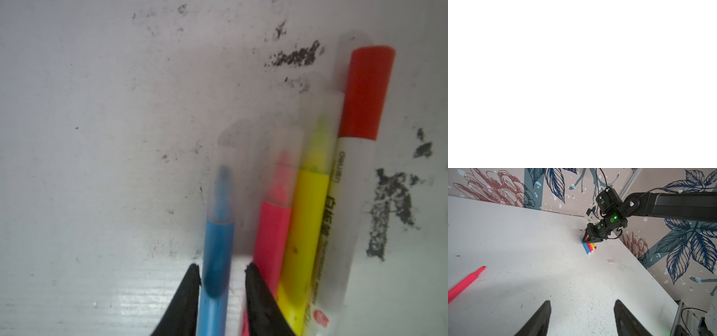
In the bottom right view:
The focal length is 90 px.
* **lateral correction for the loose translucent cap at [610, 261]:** right 15.5 cm
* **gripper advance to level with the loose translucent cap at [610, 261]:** 35.0 cm
